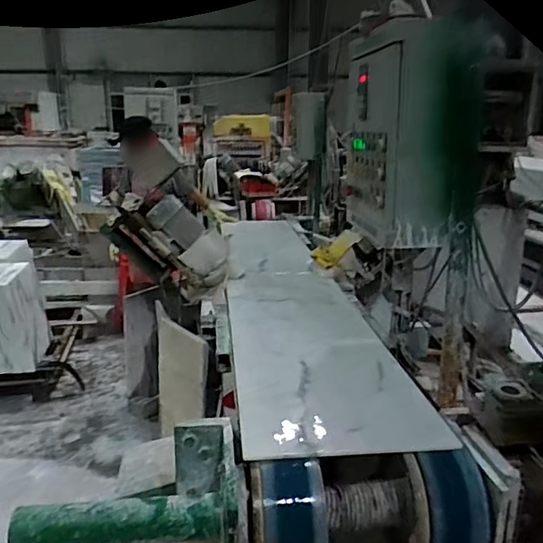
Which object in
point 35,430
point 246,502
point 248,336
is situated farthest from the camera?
point 35,430

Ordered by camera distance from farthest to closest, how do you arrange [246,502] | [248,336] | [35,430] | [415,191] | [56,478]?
[35,430] > [56,478] > [248,336] > [415,191] > [246,502]

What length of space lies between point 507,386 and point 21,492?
174.5 centimetres

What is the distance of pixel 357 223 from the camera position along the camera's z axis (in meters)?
1.465

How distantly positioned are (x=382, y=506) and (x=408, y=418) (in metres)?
0.191

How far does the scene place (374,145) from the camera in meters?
1.263

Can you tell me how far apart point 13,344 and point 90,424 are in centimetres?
52.7

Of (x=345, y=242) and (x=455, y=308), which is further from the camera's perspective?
(x=345, y=242)

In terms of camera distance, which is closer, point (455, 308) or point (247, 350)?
point (455, 308)

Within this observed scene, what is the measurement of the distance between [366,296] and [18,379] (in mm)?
1730

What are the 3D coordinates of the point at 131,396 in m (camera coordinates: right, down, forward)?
(-0.673, 0.604, 2.620)

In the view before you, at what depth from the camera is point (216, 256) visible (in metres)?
2.228

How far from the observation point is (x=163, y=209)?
7.140ft

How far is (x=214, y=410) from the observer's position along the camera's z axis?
1.789 meters

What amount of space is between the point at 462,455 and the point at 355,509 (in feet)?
0.808

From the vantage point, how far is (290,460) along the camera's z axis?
107.4 cm

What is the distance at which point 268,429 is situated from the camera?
1.148 metres

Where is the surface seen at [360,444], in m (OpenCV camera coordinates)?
(0.185, 0.362, 1.126)

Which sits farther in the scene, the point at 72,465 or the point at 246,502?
the point at 72,465

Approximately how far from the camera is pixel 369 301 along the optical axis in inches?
93.64

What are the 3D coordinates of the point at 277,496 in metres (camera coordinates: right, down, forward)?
(0.011, 0.433, 1.036)

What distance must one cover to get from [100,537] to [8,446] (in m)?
1.405

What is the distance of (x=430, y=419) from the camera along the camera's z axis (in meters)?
1.168
